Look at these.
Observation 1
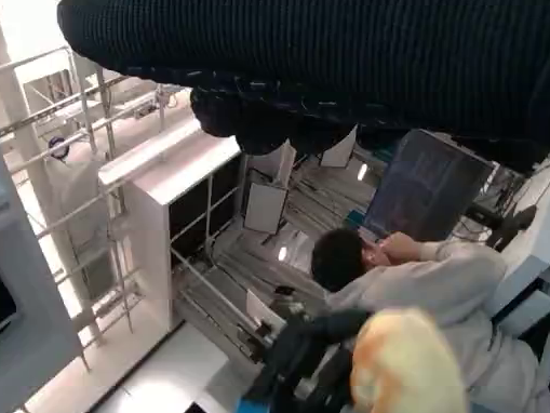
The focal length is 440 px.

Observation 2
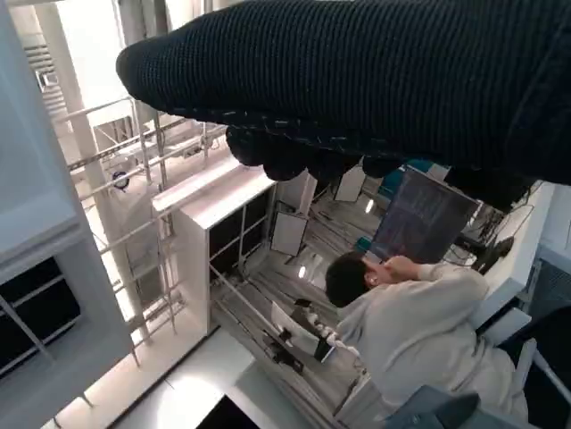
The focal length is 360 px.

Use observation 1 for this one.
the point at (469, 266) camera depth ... 106.4 centimeters.
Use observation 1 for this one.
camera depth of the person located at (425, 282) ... 105.6 centimeters.
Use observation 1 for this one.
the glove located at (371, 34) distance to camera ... 7.3 centimeters.
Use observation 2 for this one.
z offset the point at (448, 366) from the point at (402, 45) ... 87.2 centimeters.
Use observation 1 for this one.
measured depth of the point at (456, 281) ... 105.5 centimeters.
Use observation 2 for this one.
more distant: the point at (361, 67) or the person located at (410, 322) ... The person located at (410, 322).
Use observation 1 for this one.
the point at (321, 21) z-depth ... 7.5 centimeters.
